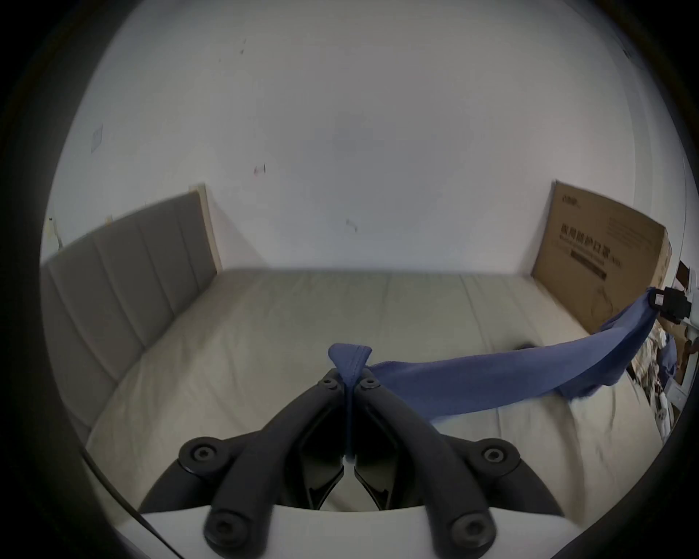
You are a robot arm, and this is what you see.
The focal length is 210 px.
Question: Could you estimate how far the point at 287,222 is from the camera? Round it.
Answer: 0.73 meters

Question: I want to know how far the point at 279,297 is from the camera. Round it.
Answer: 0.62 meters

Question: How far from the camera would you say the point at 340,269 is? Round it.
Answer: 0.80 meters

